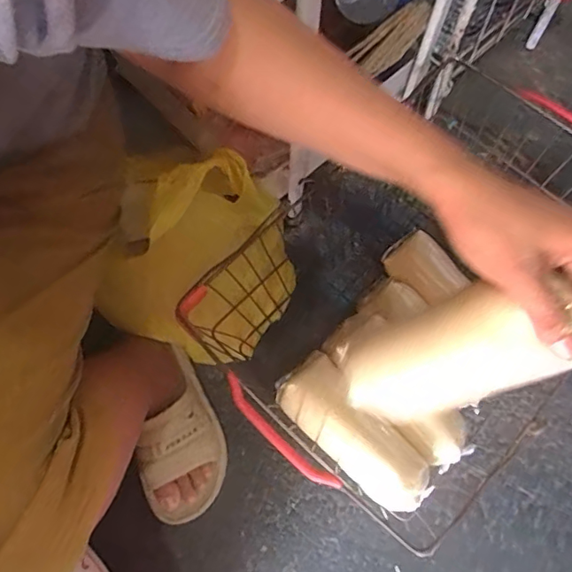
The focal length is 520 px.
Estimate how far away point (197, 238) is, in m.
0.494
